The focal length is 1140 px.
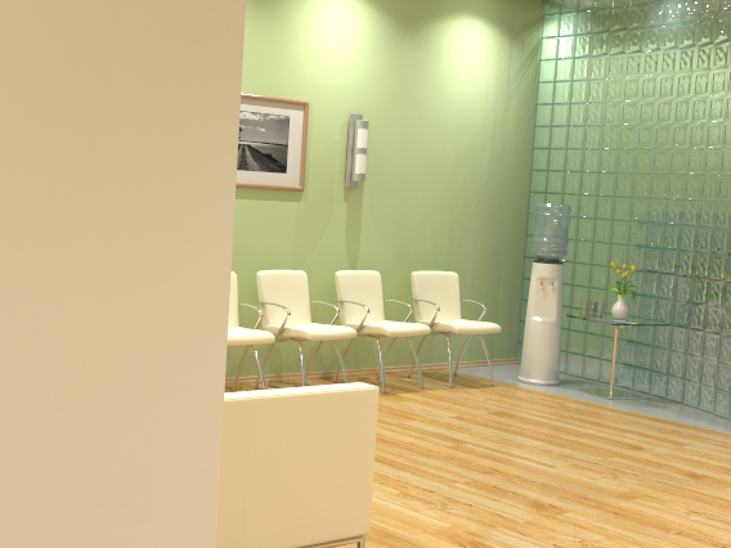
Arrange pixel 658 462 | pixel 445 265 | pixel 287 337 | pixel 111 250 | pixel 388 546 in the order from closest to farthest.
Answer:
pixel 111 250, pixel 388 546, pixel 658 462, pixel 287 337, pixel 445 265

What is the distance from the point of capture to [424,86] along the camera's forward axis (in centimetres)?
961

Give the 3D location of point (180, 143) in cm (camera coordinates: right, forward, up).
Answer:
(-54, 333, 38)

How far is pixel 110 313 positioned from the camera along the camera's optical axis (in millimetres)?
3226

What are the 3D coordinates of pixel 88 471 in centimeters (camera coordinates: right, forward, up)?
(-79, 323, -57)

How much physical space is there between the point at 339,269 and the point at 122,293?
5958mm

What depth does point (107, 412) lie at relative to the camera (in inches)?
128

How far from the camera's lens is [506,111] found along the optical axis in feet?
33.8

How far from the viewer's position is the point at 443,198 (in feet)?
32.4

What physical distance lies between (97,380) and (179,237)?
484 mm

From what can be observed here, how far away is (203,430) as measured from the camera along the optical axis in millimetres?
3481

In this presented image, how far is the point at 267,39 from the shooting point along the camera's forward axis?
849 cm

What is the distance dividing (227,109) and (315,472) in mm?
1582

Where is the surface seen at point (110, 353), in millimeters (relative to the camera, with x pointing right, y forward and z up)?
(-733, 3238, -227)

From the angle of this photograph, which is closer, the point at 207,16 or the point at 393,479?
the point at 207,16

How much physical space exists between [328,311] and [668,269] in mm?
2747

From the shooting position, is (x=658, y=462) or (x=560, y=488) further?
(x=658, y=462)

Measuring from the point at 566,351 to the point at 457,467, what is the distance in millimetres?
4050

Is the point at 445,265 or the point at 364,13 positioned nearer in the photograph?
the point at 364,13

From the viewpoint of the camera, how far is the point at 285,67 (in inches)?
340

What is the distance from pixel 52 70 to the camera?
3039 mm

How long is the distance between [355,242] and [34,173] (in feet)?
20.6

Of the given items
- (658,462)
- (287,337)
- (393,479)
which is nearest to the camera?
(393,479)
